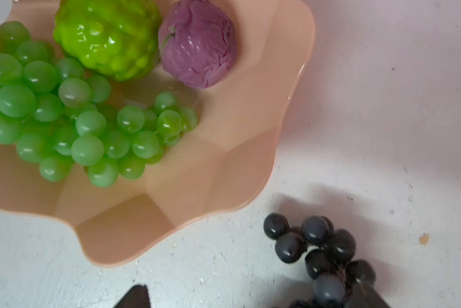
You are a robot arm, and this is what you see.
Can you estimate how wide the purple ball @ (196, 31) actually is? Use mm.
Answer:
Roughly 54 millimetres.
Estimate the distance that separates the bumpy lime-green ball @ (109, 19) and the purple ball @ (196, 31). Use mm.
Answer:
Roughly 58 millimetres.
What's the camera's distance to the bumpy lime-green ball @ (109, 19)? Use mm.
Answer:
Roughly 201 millimetres.
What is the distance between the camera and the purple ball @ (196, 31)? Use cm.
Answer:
Roughly 20.3 centimetres.
